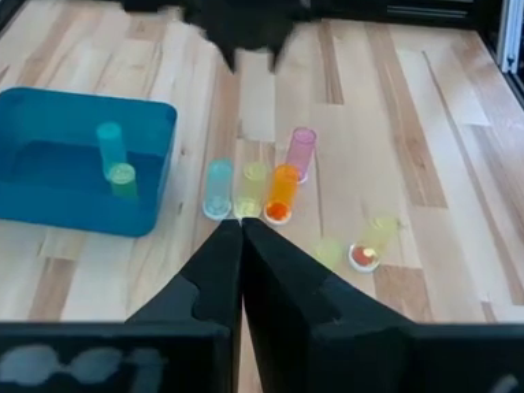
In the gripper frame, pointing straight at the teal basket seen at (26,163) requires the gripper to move down.
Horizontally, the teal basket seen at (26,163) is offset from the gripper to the left.
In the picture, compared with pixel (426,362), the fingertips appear higher.
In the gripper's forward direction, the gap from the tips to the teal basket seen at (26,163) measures 34.1 centimetres.
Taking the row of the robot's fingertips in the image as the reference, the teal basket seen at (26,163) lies above it.
